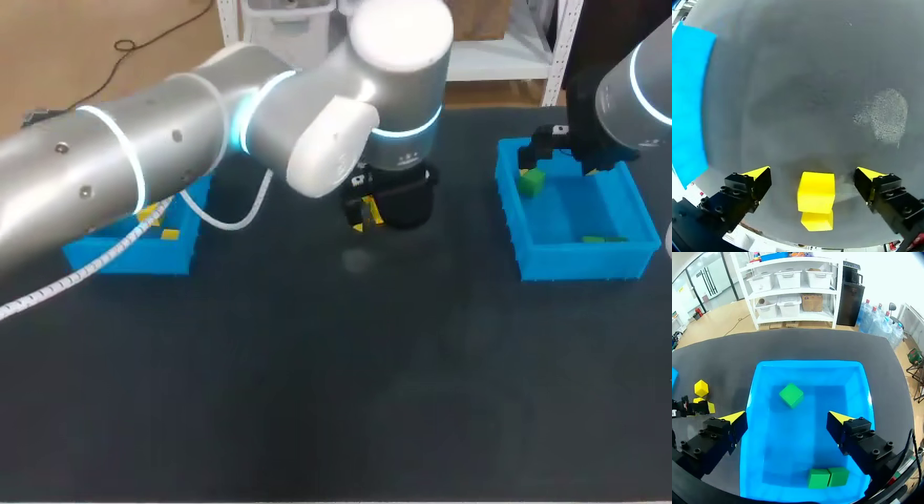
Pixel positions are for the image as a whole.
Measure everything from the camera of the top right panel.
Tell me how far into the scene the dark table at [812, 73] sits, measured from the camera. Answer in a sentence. The dark table at [812, 73] lies at roughly 3.4 in from the camera.
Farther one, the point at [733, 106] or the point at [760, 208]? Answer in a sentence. Ranking the point at [733, 106] and the point at [760, 208] by depth, the farther comes out as the point at [760, 208].
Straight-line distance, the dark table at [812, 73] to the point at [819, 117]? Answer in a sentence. As the crow flies, the dark table at [812, 73] to the point at [819, 117] is 1.4 in.
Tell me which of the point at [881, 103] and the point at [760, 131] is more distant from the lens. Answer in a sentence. Looking at the point at [881, 103] and the point at [760, 131], the one further back is the point at [760, 131].
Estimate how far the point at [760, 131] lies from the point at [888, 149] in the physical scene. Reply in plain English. Straight-line distance, the point at [888, 149] to the point at [760, 131]: 4.9 in.
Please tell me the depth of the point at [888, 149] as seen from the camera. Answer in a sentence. The distance between the lens and the point at [888, 149] is 3.3 in.
